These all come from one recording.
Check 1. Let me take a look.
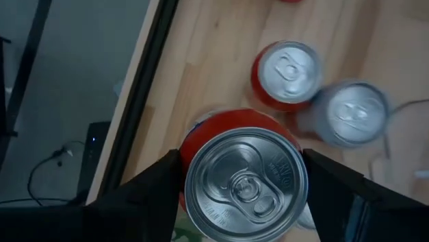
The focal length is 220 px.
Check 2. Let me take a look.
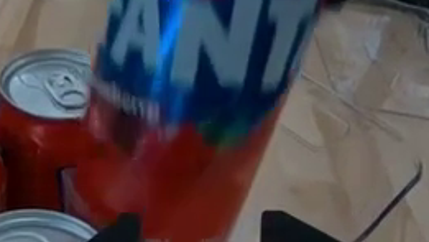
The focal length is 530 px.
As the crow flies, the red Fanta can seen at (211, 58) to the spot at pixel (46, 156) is 96 millimetres.
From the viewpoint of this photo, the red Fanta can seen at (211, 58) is 143 millimetres away.
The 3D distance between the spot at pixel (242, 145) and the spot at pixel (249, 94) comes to 18 millimetres.
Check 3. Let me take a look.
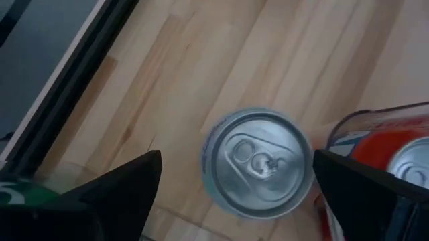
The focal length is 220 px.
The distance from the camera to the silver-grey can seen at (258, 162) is 112 millimetres.
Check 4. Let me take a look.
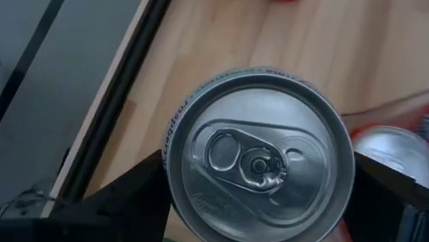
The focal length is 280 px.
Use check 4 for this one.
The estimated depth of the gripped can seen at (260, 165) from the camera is 84 millimetres.
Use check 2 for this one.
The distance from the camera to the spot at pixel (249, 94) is 151 millimetres.
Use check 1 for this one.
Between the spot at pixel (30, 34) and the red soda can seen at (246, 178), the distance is 1643 millimetres.
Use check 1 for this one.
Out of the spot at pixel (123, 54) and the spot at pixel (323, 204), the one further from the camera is the spot at pixel (123, 54).
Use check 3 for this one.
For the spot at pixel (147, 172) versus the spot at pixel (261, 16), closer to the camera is the spot at pixel (147, 172).
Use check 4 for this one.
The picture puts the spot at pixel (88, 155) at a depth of 319 millimetres.
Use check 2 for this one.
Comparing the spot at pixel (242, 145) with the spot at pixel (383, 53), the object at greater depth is the spot at pixel (383, 53).
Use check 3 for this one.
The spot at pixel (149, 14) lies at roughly 245 millimetres from the camera.
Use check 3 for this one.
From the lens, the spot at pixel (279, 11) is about 248 millimetres away.
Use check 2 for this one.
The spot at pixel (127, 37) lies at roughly 148 millimetres from the camera.
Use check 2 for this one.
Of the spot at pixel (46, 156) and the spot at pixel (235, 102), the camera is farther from the spot at pixel (46, 156).
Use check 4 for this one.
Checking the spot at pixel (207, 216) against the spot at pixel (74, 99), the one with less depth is the spot at pixel (207, 216).
